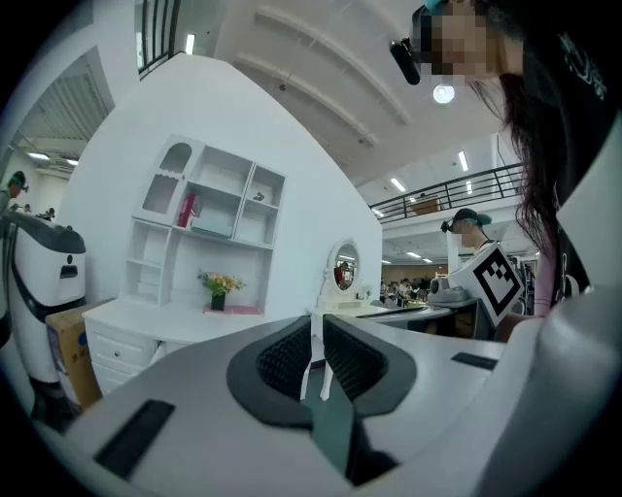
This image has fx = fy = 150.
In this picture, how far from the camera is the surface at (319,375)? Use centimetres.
133.6 cm
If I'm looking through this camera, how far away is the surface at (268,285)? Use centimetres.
101.2 cm
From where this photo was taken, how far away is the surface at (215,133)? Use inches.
38.9 in
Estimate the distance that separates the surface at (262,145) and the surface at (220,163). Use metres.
0.502 m
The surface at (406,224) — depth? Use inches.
137.3 in
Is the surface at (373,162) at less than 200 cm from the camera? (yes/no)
no
